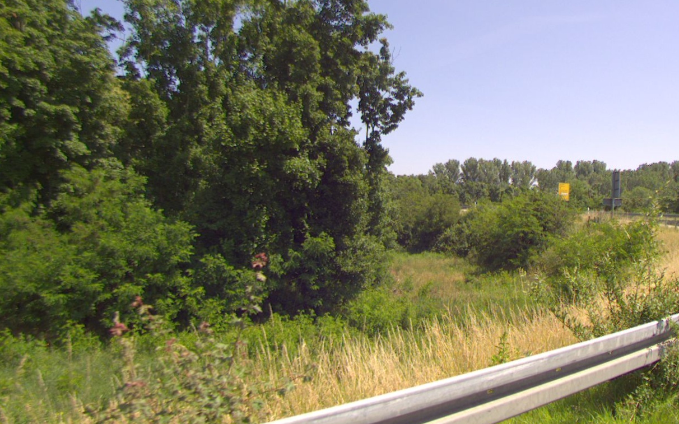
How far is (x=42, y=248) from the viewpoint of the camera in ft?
71.3

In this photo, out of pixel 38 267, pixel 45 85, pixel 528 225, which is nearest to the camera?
pixel 38 267

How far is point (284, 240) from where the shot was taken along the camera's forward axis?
25.5 m

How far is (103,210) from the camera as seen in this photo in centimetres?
2191

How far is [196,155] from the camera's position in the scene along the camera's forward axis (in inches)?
1138

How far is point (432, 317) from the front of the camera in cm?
2538

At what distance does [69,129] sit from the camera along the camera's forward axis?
27.1 m

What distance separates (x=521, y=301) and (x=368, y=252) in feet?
31.1

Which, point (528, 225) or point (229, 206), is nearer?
point (229, 206)

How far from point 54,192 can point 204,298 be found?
912 centimetres

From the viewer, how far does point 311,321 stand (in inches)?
1014

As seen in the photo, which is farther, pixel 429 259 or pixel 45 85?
pixel 429 259

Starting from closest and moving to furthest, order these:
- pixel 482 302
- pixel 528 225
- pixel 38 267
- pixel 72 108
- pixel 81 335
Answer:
1. pixel 38 267
2. pixel 81 335
3. pixel 72 108
4. pixel 482 302
5. pixel 528 225

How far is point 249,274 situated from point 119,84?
12.0 metres

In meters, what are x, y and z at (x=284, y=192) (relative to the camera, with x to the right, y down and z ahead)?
(-2.32, -0.82, 25.03)

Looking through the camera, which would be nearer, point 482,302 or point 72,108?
point 72,108

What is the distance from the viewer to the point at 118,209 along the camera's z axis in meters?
24.0

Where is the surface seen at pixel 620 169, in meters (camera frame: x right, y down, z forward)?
(21.80, -3.18, 40.92)

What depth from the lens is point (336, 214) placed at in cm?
2581

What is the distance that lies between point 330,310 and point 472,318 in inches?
280

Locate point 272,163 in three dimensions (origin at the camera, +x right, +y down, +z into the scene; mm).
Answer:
(-2723, -1956, 23784)

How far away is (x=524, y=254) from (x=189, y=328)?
2896 centimetres

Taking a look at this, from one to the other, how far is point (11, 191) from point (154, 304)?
26.8 feet
